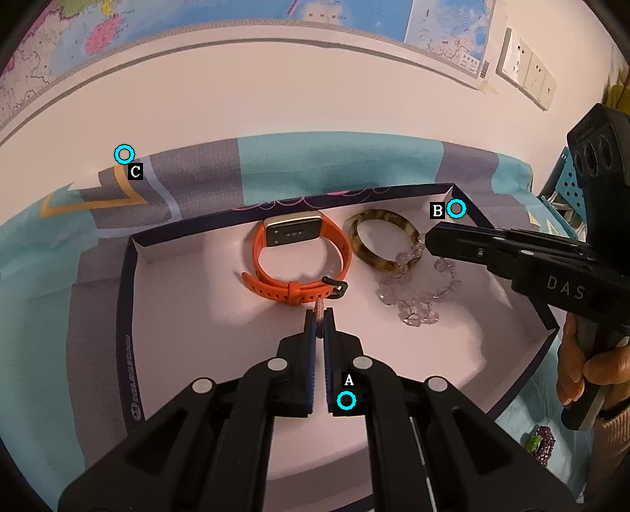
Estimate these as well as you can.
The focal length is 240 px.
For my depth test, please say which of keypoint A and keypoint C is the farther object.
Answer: keypoint C
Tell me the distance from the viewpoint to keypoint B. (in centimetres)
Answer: 22.5
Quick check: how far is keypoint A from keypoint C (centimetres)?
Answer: 25.3
